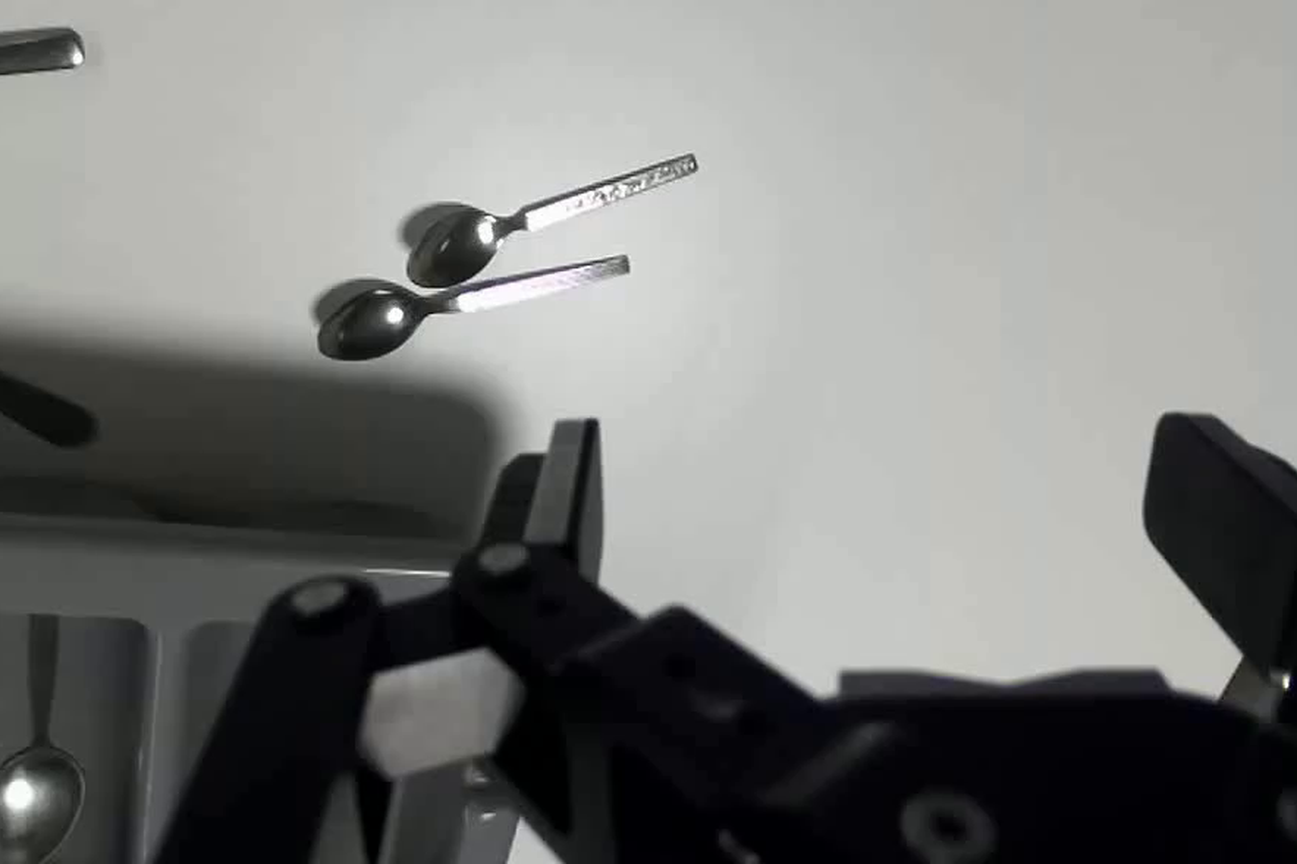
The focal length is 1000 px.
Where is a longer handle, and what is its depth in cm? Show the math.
Location: (619, 187)
Endpoints: (521, 221), (696, 161)
Apparent size = sqrt((696 - 521)**2 + (221 - 161)**2) = 185 px
True size ~ 8.0 cm
Distance = focal length * true size / apparent size = 1000 * 8.0 / 185 = 43.2 cm
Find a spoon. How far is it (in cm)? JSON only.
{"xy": [457, 245], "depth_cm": 41.4}
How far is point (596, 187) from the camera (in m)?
0.429
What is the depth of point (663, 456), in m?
0.499
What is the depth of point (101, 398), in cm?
41.8
